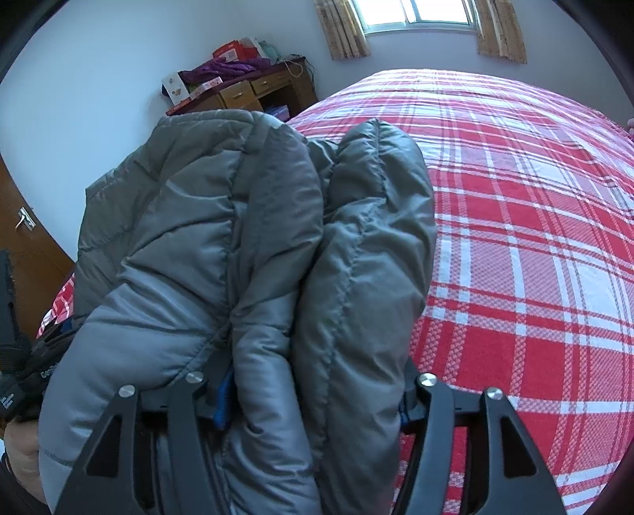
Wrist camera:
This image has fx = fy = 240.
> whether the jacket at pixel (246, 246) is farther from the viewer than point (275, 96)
No.
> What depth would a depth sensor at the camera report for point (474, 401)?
63 mm.
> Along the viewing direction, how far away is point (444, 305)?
114 mm.
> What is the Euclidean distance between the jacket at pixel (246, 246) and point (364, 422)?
87 mm.
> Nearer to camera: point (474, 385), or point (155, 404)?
Point (155, 404).
